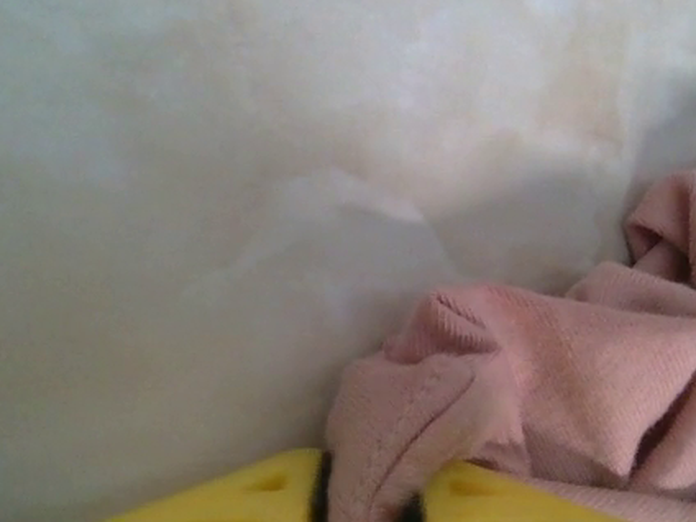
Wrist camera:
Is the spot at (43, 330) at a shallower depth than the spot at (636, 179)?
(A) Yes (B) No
A
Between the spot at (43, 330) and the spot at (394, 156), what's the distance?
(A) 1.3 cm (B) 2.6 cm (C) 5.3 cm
C
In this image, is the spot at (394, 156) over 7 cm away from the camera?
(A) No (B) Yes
B
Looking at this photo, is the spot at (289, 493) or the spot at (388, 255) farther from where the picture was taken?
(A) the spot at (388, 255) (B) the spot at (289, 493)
A
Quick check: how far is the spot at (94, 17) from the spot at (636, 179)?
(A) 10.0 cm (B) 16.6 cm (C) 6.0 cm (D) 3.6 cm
A
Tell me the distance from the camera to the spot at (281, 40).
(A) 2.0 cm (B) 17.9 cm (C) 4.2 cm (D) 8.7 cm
D
